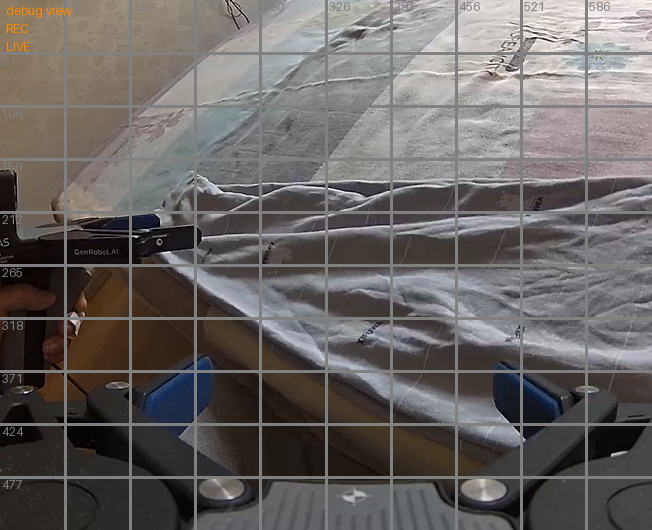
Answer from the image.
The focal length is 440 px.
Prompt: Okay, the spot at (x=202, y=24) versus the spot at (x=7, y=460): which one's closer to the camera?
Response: spot at (x=7, y=460)

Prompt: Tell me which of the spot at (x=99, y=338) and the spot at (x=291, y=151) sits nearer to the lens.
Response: spot at (x=291, y=151)

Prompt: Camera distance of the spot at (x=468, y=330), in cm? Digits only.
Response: 20.8

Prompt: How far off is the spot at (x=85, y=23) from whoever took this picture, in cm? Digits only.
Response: 134.9

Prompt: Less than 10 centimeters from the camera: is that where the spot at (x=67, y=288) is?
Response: no

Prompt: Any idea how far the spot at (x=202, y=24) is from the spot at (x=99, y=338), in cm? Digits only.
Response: 135.7

